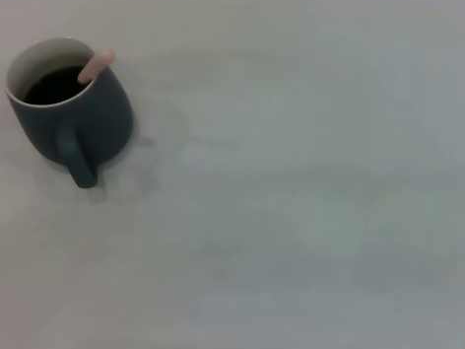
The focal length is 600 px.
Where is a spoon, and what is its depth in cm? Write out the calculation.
Position in the image: (96, 65)
Edges: (79, 82), (111, 50)
Apparent size = sqrt((111 - 79)^2 + (82 - 50)^2) = 45 px
Physical size: about 3.9 cm
Distance = focal length * physical size / apparent size = 600 * 3.9 / 45 = 52.0 cm
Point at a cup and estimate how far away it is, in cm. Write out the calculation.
Position in the image: (94, 117)
Edges: (33, 144), (110, 67)
Apparent size = sqrt((110 - 33)^2 + (144 - 67)^2) = 109 px
Physical size: about 9.9 cm
Distance = focal length * physical size / apparent size = 600 * 9.9 / 109 = 54.5 cm
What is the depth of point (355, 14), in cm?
66.7
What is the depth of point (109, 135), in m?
0.547
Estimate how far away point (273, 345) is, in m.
0.476
